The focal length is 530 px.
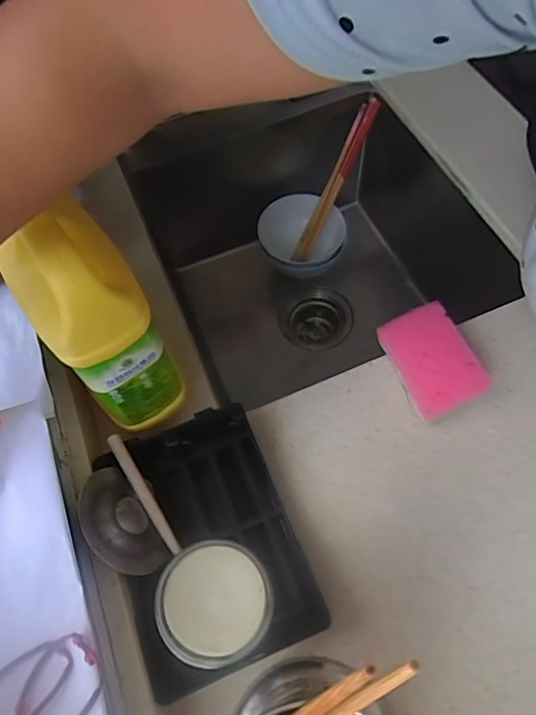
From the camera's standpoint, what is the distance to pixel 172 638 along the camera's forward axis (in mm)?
370

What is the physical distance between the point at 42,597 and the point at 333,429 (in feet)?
0.858

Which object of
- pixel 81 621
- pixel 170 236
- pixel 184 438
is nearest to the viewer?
pixel 81 621

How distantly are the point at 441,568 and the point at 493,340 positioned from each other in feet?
0.711

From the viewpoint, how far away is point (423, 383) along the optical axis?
1.459ft

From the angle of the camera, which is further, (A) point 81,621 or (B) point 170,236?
(B) point 170,236

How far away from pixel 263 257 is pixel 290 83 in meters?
0.625

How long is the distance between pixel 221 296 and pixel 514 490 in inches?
20.69

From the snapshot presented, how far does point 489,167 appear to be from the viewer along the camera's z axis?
60.4cm

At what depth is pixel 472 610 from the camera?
397 mm

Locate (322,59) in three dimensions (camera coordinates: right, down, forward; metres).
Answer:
(0.020, -0.110, 0.195)

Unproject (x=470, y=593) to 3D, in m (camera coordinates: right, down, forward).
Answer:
(0.155, 0.181, 0.403)

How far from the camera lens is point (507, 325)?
51.1cm

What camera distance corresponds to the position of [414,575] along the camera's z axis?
412mm

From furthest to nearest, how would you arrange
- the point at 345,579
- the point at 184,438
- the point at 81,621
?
the point at 184,438 > the point at 345,579 > the point at 81,621

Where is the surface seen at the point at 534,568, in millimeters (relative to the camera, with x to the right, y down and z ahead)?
(207, 164, 410)

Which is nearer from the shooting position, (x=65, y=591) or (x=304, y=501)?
(x=65, y=591)

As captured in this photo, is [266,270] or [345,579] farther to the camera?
[266,270]

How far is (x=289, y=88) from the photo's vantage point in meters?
0.222

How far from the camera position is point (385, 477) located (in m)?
0.452

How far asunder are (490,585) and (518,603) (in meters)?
0.022

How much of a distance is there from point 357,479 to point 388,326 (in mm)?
139

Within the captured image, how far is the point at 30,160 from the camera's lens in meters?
0.218
